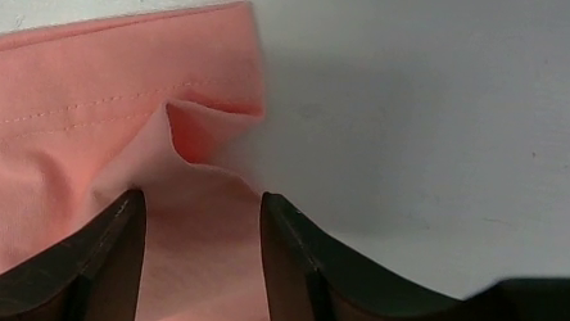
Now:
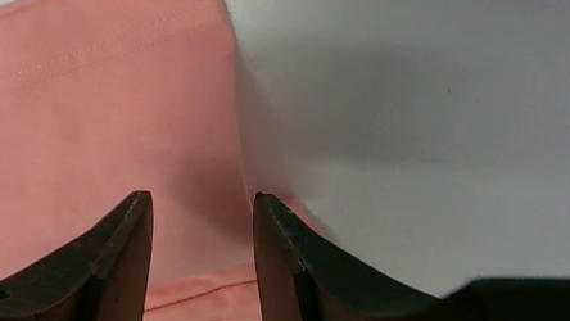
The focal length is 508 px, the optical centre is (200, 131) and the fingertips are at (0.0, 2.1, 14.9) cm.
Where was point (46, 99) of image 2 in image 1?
[34, 154]
